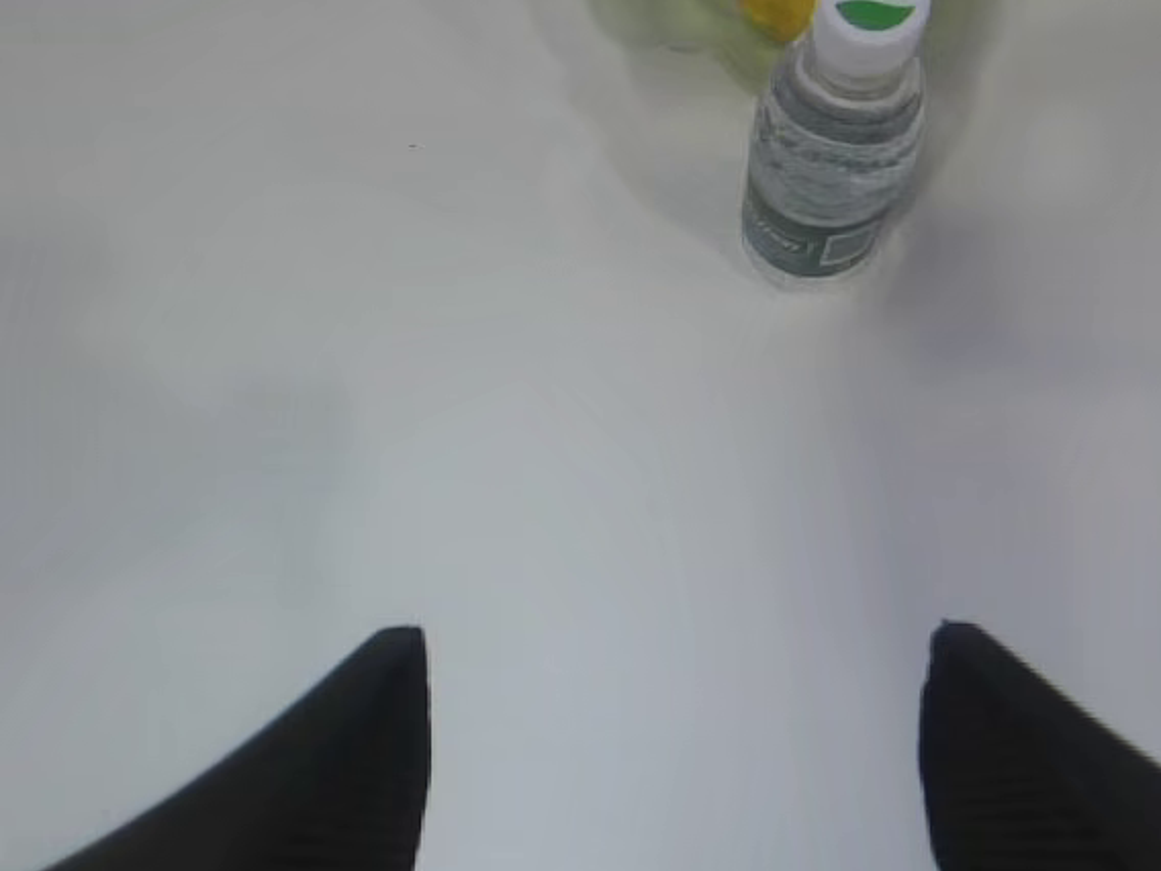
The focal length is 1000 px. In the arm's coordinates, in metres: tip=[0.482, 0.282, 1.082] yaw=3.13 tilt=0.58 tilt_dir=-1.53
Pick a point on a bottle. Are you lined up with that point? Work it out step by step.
Bottle: at (839, 119)
Spot straight below the gripper: (690, 666)
Error right in the image: about 0.048 m
Error up in the image: about 0.173 m
Image right, in the arm's axes = (cos(yaw), sin(yaw)) = (cos(3.13), sin(3.13)) = (-1.000, 0.012)
Image up, in the arm's axes = (-sin(yaw), cos(yaw)) = (-0.012, -1.000)
Move = error right * image right + error up * image up = 0.048 * (-1.000, 0.012) + 0.173 * (-0.012, -1.000) = (-0.050, -0.172) m
Target = tip + move = (0.482, 0.282) + (-0.050, -0.172) = (0.432, 0.110) m
Length of the move = sqrt((-0.050)^2 + (-0.172)^2) = 0.179 m
Lined up (within 0.02 m)? 0.179 >= 0.02, so no
